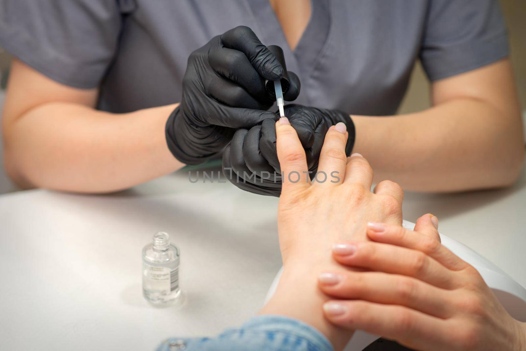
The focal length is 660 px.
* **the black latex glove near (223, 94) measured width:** 8.2 centimetres.
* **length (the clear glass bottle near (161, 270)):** 6.5 centimetres.
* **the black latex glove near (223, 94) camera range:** 57.4 centimetres.
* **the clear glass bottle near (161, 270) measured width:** 3.2 centimetres.
